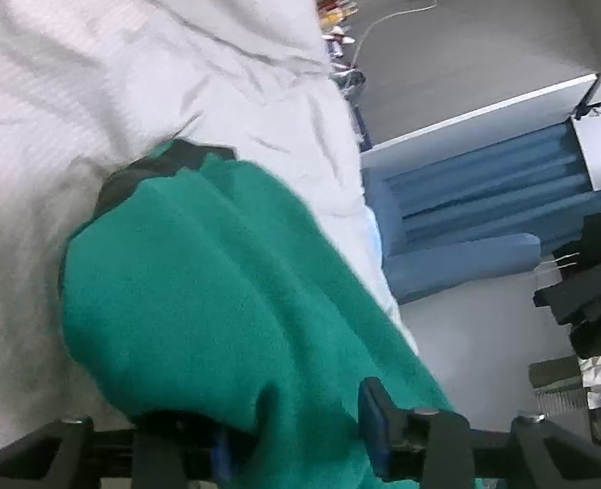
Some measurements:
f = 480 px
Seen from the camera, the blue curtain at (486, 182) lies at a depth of 224.7 cm.
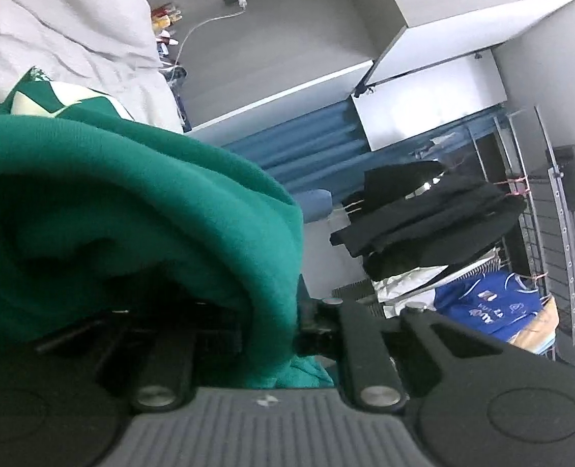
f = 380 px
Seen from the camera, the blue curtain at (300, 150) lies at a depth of 235.9 cm.
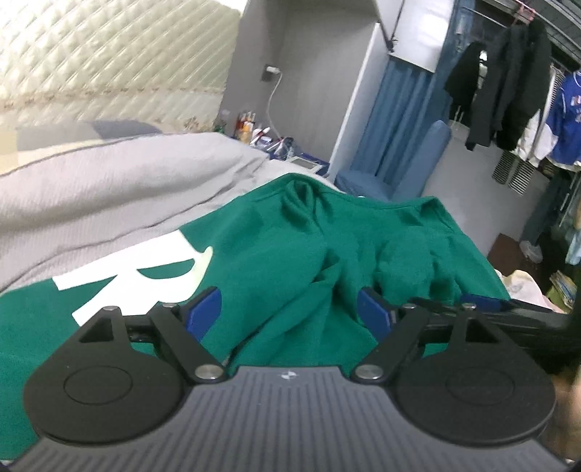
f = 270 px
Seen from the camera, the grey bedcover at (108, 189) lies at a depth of 31.9 cm.
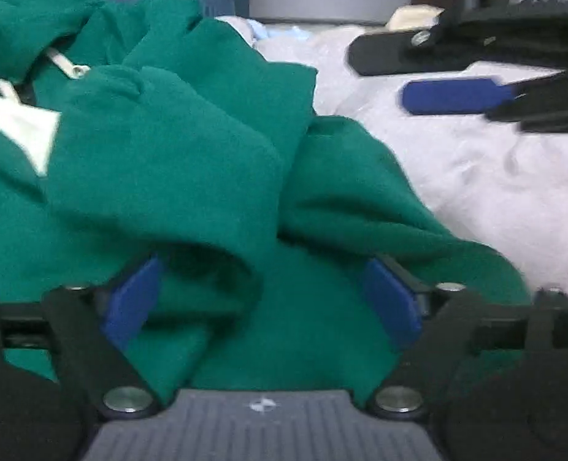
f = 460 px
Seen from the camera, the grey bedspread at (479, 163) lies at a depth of 34.0 cm.
